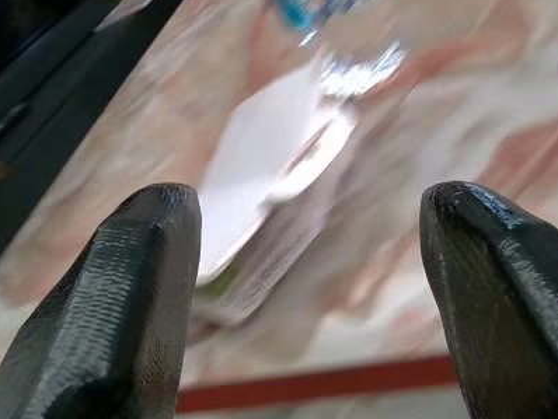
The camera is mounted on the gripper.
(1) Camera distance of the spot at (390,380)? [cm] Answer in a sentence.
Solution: The z-distance from the camera to the spot at (390,380) is 18.1 centimetres.
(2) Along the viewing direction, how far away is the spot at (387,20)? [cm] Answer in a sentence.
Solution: Seen from the camera, the spot at (387,20) lies at a depth of 28.7 centimetres.
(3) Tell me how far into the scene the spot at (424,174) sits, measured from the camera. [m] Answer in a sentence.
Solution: Along the camera's viewing axis, the spot at (424,174) is 0.230 metres out.
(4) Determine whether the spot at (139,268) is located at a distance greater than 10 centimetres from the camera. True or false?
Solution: false
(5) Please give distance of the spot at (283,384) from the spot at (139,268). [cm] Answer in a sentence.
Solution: The distance from the spot at (283,384) to the spot at (139,268) is 13.8 centimetres.
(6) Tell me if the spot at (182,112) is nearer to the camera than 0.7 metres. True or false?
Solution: true
